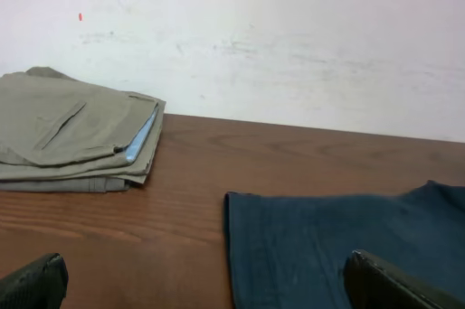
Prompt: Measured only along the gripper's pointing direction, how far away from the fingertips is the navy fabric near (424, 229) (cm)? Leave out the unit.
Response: 23.1

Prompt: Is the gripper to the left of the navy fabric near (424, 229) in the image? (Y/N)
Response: Y

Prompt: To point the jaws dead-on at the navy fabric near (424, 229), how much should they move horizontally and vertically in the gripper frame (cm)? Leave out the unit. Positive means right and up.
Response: (28.3, -17.0)

